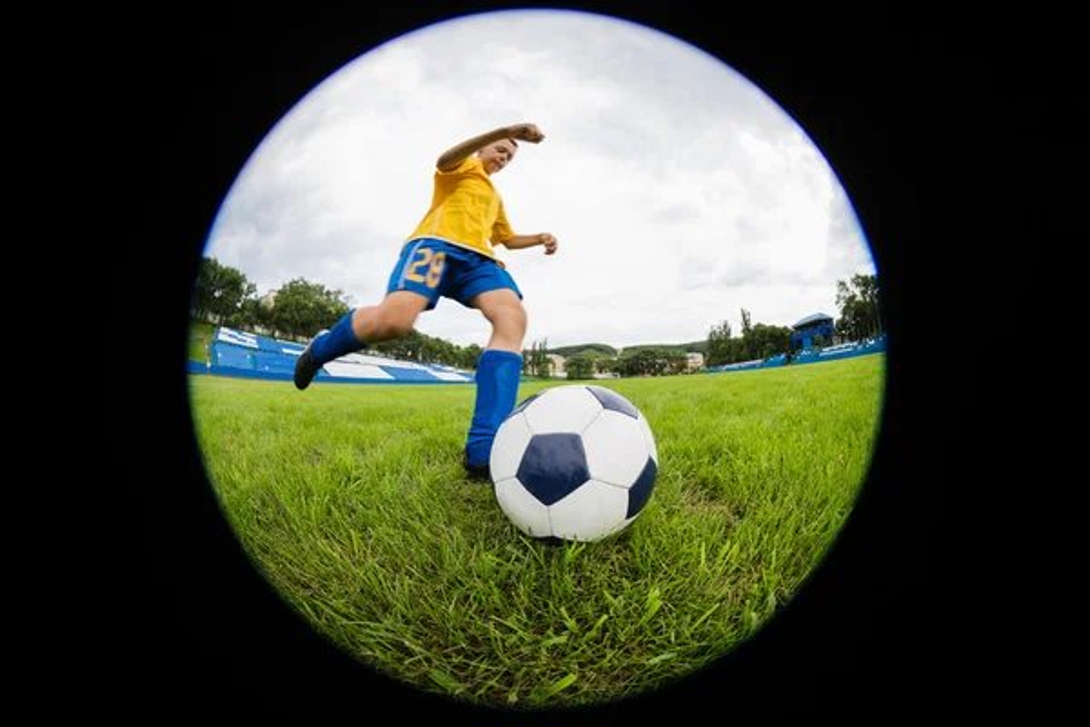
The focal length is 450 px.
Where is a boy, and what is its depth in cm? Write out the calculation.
Pixel: (455, 277)
Opposite edges: (465, 469), (491, 131)
Apparent span = √((491 − 465)² + (469 − 131)²) = 339 px
Actual span ≈ 112.2 cm
Depth = focal length × actual span / apparent span = 450 × 112.2 / 339 = 148.9 cm
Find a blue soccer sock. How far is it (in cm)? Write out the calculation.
Pixel: (491, 400)
Opposite edges: (475, 466), (505, 351)
Apparent span = √((505 − 475)² + (466 − 351)²) = 119 px
Actual span ≈ 37.7 cm
Depth = focal length × actual span / apparent span = 450 × 37.7 / 119 = 142.6 cm
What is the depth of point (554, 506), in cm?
101.4
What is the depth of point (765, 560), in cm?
99.9
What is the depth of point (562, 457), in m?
1.033
